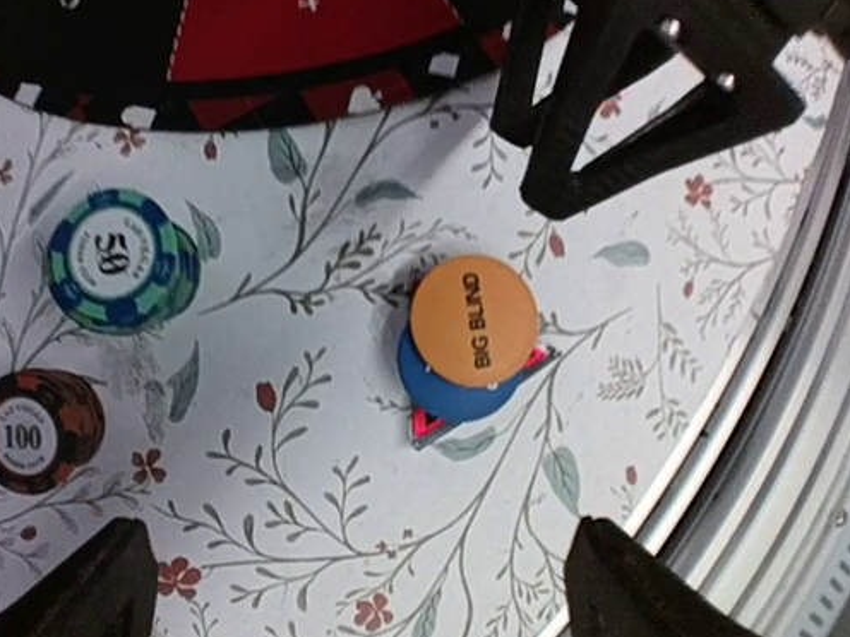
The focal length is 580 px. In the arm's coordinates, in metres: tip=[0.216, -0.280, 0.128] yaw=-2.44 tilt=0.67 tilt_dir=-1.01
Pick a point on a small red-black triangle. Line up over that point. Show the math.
Small red-black triangle: at (427, 428)
Where the gripper would land: (325, 464)
Offset right in the image ≈ 0.038 m
Offset up in the image ≈ 0.014 m
Image right, in the arm's axes = (cos(yaw), sin(yaw)) = (cos(-2.44), sin(-2.44)) = (-0.764, -0.645)
Image up, in the arm's axes = (-sin(yaw), cos(yaw)) = (0.645, -0.764)
Move = offset right * image right + offset up * image up = 0.038 * (-0.764, -0.645) + 0.014 * (0.645, -0.764) = (-0.020, -0.035) m
Goal = tip + move = (0.216, -0.280) + (-0.020, -0.035) = (0.196, -0.315) m
Distance to move = sqrt((-0.020)^2 + (-0.035)^2) = 0.040 m
Lined up already (within 0.02 m)? 0.040 >= 0.02, so no
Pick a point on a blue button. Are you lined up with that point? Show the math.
Blue button: at (432, 377)
Where the gripper would land: (325, 464)
Offset right in the image ≈ 0.037 m
Offset up in the image ≈ 0.033 m
Image right, in the arm's axes = (cos(yaw), sin(yaw)) = (cos(-2.44), sin(-2.44)) = (-0.764, -0.645)
Image up, in the arm's axes = (-sin(yaw), cos(yaw)) = (0.645, -0.764)
Move = offset right * image right + offset up * image up = 0.037 * (-0.764, -0.645) + 0.033 * (0.645, -0.764) = (-0.007, -0.049) m
Goal = tip + move = (0.216, -0.280) + (-0.007, -0.049) = (0.209, -0.329) m
Distance to move = sqrt((-0.007)^2 + (-0.049)^2) = 0.049 m
Lined up (within 0.02 m)? 0.049 >= 0.02, so no
